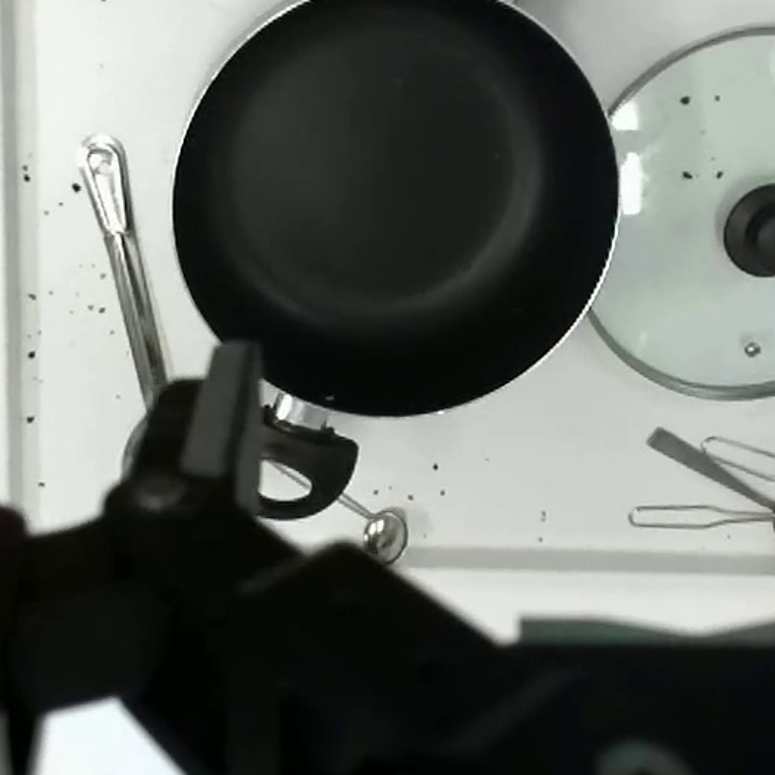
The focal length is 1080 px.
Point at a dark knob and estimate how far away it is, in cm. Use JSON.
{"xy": [774, 226], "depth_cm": 67.8}
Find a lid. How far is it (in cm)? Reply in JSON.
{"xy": [774, 126], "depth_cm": 69.0}
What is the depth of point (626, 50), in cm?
67.6
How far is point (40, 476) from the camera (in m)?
0.740
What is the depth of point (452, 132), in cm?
68.5
